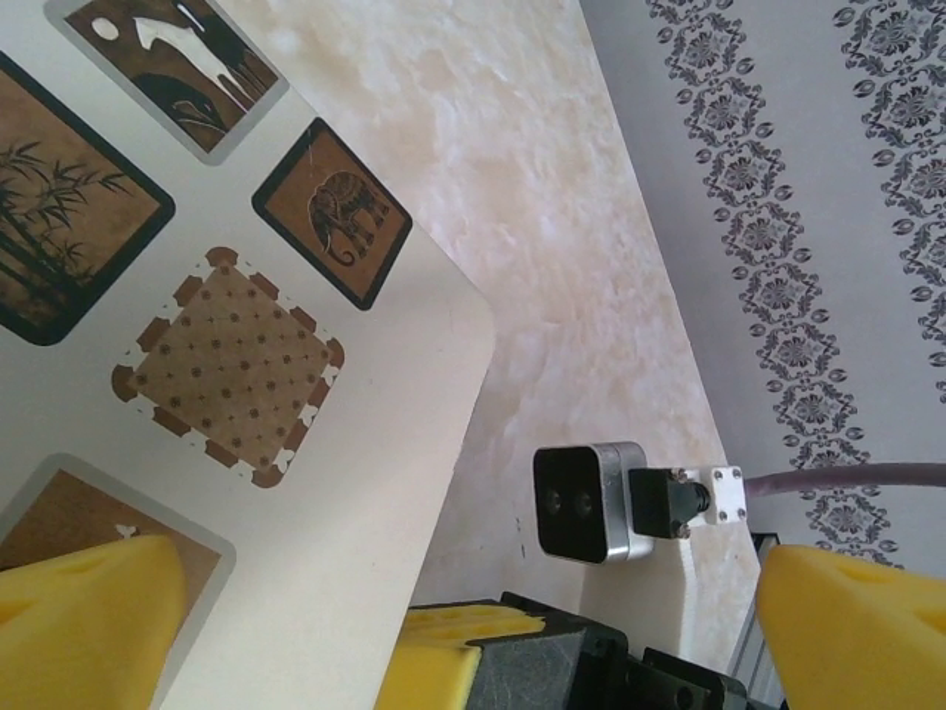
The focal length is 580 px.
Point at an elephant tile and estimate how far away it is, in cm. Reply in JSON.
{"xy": [322, 200], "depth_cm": 14.0}
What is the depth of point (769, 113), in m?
0.518
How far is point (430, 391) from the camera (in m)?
0.154
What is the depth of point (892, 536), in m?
0.556
